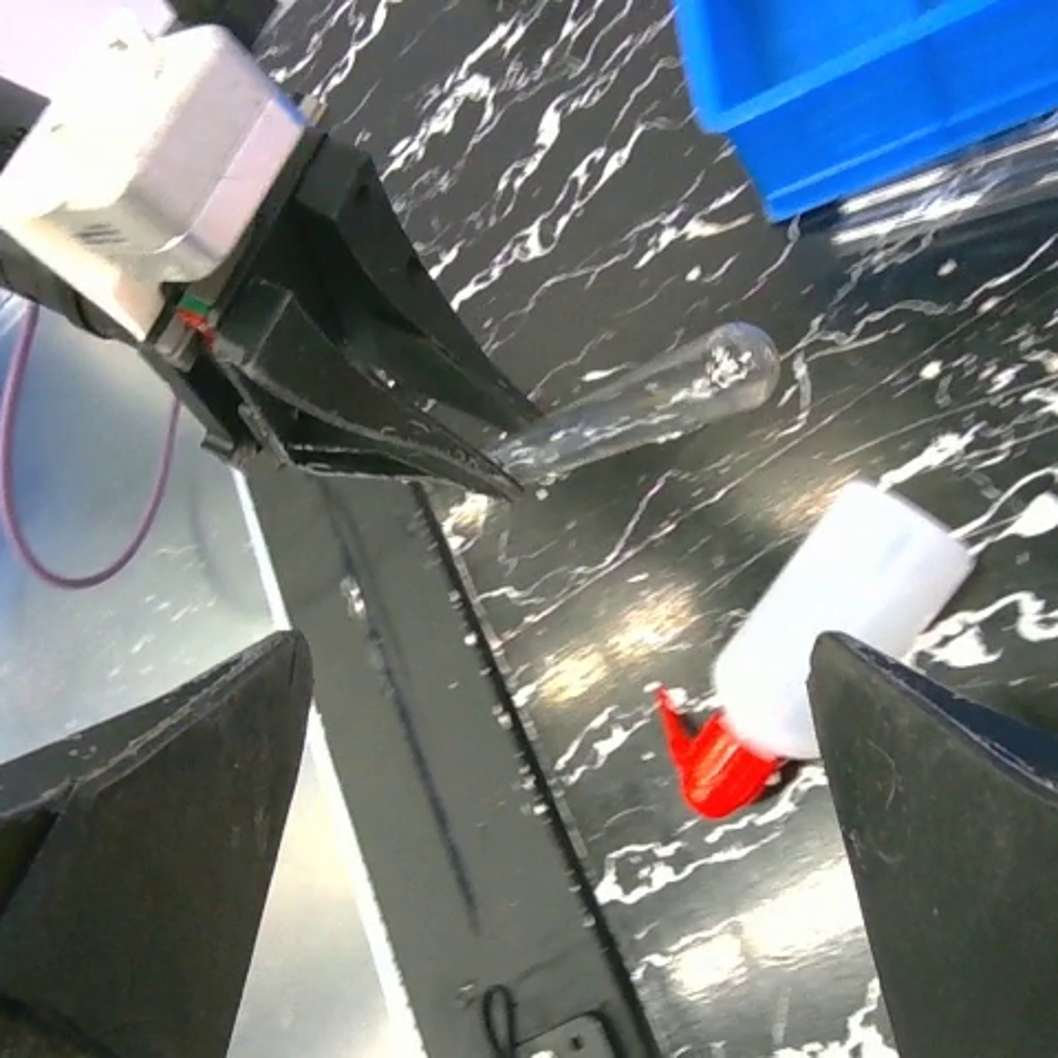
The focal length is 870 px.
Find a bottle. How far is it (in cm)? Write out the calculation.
Position in the image: (876, 571)
Opposite edges: (681, 789), (926, 514)
Size in pixels = √((926 − 681)² + (789 − 514)²) = 368 px
True size ≈ 14.7 cm
Distance from the camera = focal length × true size ÷ size in pixels = 870 × 14.7 ÷ 368 = 34.8 cm
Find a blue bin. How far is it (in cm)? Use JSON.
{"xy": [836, 98], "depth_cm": 35.6}
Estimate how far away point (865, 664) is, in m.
0.123
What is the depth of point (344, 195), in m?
0.218
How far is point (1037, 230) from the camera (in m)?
0.371
